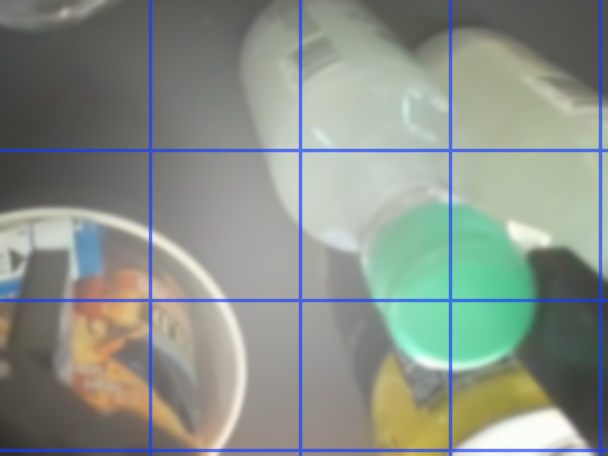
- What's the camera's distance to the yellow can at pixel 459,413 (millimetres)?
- Roughly 205 millimetres
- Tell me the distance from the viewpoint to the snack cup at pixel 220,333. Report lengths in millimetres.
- Roughly 280 millimetres
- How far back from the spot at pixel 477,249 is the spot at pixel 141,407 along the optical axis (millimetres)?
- Roughly 75 millimetres
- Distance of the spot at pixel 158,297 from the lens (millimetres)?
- Roughly 263 millimetres
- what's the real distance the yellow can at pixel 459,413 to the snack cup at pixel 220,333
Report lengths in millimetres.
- Roughly 95 millimetres
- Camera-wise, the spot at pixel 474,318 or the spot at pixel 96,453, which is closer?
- The spot at pixel 96,453
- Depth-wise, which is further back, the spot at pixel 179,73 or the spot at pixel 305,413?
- The spot at pixel 305,413
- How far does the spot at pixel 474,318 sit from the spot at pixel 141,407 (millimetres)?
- Roughly 107 millimetres
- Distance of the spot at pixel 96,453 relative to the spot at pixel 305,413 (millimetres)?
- Roughly 297 millimetres
